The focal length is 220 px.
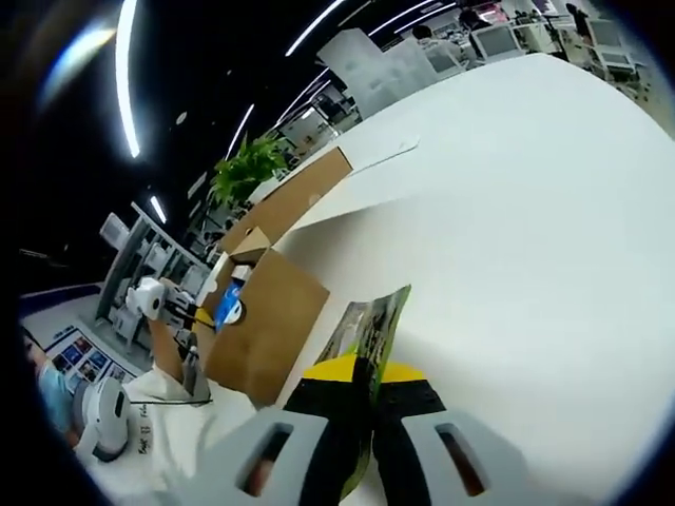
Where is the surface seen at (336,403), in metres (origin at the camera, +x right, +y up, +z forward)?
(-0.007, -0.053, 0.068)

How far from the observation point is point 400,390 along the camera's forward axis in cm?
7.4

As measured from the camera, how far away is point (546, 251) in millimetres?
140

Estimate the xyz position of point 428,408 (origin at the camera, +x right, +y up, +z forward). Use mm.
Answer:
(25, -52, 61)

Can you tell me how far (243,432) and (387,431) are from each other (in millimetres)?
45

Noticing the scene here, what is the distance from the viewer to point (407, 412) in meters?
0.060

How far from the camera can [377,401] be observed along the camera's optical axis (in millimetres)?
69

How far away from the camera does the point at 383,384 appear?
79 millimetres

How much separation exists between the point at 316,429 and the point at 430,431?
3.4 centimetres

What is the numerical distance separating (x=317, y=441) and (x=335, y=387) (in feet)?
0.106

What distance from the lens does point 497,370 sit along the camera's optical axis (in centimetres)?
12.0

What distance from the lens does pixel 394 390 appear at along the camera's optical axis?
7.5 centimetres

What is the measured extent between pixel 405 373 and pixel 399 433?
35mm

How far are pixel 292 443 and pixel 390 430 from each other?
0.031 m

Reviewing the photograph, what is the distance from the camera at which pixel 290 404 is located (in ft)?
0.208

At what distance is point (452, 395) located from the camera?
129 millimetres

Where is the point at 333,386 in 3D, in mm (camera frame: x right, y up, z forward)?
(-9, -52, 78)
